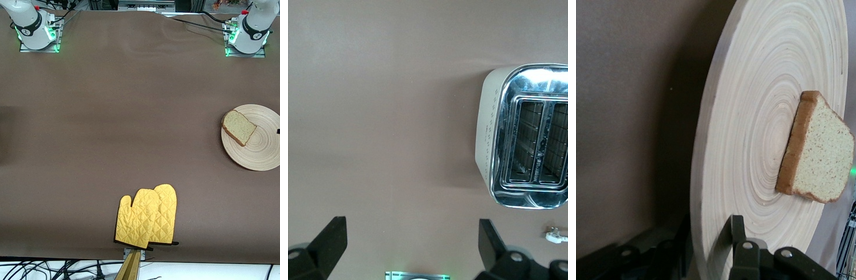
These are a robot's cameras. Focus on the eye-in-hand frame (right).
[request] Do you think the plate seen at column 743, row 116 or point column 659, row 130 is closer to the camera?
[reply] Point column 659, row 130 is closest.
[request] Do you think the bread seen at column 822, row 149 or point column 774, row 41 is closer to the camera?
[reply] Point column 774, row 41 is closest.
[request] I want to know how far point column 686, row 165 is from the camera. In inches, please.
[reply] 6 inches from the camera.
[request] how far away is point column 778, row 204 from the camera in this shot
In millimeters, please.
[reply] Maybe 244 millimeters.
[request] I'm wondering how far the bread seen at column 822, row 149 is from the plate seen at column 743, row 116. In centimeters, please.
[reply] It's about 15 centimeters.
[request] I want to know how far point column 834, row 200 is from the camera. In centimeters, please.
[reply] Point column 834, row 200 sits about 29 centimeters away.
